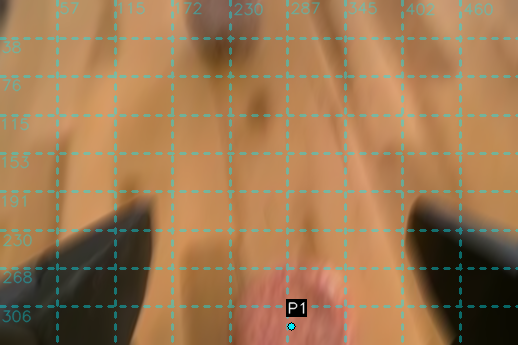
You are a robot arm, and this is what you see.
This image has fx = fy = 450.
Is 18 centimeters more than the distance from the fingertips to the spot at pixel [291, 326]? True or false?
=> True.
